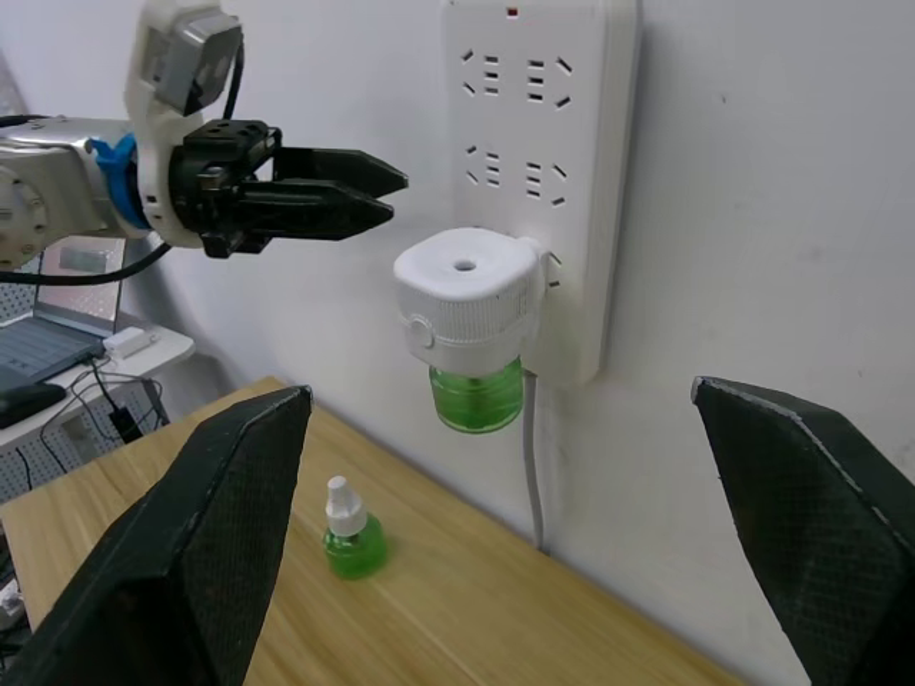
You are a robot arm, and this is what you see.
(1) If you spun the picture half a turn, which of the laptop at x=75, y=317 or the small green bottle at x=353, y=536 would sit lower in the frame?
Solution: the laptop
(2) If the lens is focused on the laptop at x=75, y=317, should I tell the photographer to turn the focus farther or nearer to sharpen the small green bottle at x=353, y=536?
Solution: nearer
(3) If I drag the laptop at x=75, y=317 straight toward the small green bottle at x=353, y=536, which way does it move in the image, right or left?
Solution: right
